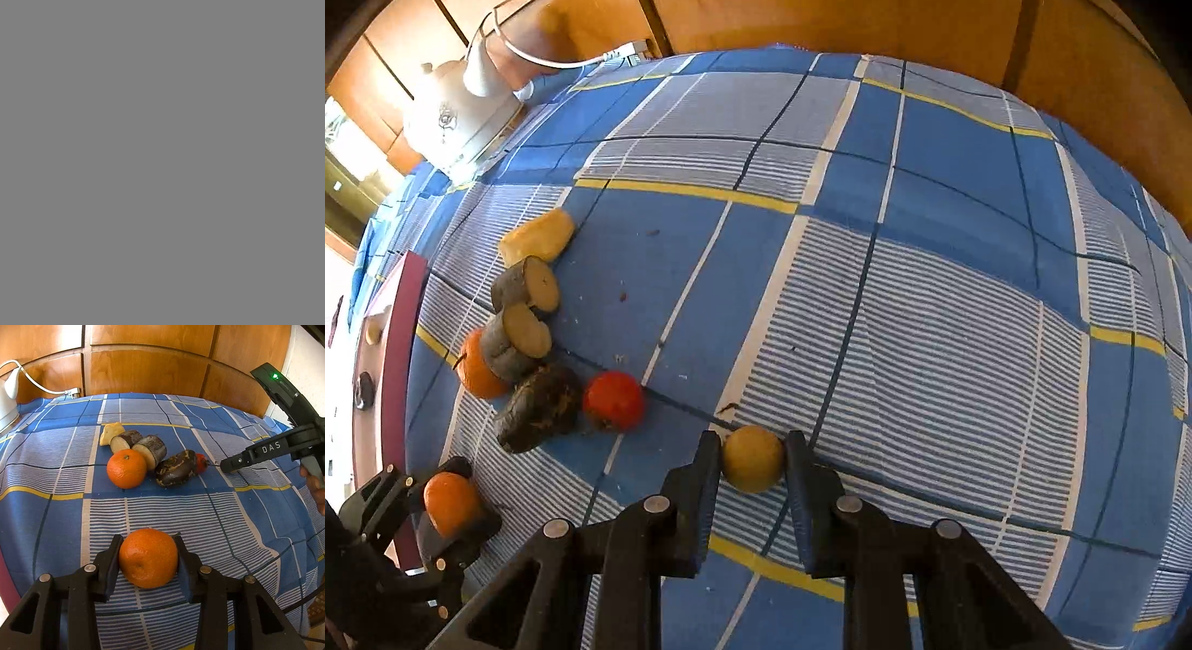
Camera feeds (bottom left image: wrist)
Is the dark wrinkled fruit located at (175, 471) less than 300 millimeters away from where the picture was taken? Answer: Yes
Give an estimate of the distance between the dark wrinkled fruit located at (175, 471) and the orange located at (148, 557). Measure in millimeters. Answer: Just about 87 millimeters.
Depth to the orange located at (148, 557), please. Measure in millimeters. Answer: I'd estimate 82 millimeters.
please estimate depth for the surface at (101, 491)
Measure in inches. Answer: It's roughly 6 inches from the lens.
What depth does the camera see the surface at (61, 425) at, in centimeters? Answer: That's 22 centimeters.
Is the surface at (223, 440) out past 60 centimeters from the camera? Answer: No
